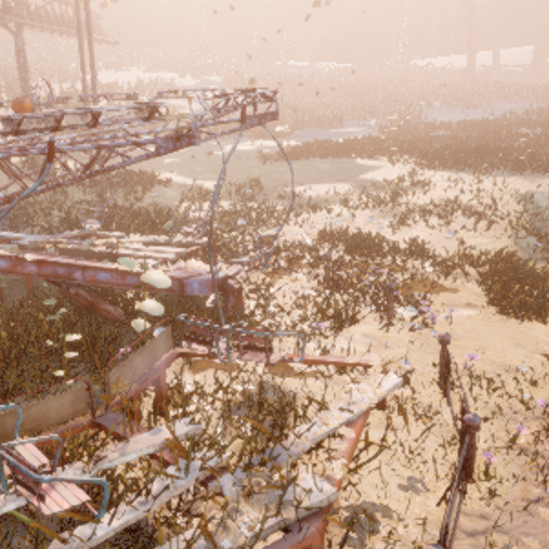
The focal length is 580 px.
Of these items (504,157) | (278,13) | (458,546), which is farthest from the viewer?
(278,13)

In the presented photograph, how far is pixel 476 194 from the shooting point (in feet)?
58.2

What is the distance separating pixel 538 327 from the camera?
1049 cm

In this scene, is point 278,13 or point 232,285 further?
point 278,13

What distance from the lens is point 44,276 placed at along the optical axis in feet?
28.6

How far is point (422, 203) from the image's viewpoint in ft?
57.0

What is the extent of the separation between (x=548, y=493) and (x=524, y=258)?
8119mm

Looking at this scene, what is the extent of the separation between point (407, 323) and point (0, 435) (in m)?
6.28

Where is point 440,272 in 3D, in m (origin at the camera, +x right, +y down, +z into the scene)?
(3.17, -0.10, 12.52)

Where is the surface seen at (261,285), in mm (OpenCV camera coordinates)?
(-348, 190, 12330)

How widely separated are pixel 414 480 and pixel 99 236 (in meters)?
9.49

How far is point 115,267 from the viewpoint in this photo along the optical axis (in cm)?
980

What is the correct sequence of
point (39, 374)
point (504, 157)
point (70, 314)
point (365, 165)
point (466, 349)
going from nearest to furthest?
point (39, 374) < point (466, 349) < point (70, 314) < point (504, 157) < point (365, 165)

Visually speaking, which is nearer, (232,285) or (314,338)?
(314,338)

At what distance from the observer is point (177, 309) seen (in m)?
10.2

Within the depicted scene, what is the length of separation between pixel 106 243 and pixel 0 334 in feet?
12.7

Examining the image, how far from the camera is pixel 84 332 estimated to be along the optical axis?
9.51 metres

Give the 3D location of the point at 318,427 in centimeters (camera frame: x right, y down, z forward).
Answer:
(38, 152, 622)

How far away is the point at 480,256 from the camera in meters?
13.5

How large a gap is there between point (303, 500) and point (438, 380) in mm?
4125

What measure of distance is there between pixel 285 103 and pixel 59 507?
41842 mm

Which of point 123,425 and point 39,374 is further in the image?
point 39,374

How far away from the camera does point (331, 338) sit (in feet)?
32.5
